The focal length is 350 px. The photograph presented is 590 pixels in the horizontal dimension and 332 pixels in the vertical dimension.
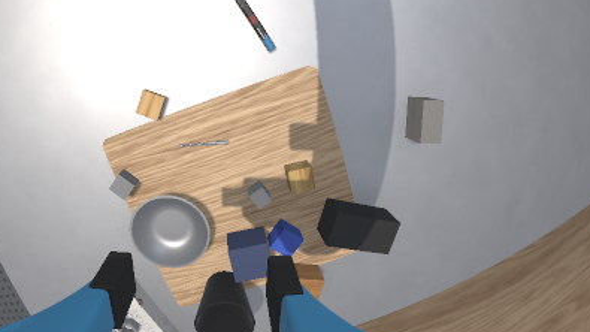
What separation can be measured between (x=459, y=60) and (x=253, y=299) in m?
0.431

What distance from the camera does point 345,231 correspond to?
406 mm

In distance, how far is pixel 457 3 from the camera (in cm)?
40.9

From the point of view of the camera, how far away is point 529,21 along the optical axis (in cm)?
44.0

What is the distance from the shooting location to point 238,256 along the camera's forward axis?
39.0cm

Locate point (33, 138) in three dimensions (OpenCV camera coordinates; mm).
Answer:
(-321, -30, 348)

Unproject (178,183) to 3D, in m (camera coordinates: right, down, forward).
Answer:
(-0.137, 0.021, 0.399)

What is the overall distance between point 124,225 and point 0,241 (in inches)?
8.35

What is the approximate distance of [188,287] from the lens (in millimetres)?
442

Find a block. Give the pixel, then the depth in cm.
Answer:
[259, 195], 39.4 cm

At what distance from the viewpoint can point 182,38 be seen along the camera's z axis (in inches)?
14.02

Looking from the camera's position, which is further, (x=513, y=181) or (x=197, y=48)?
(x=513, y=181)

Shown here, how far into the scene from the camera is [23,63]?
0.320 meters

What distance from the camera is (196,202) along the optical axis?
0.410m

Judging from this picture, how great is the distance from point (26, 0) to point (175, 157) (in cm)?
27.7

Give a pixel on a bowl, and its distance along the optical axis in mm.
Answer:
(169, 231), 410 mm

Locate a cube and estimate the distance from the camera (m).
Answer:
(284, 238), 0.412 m

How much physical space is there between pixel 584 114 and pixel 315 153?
55.3cm
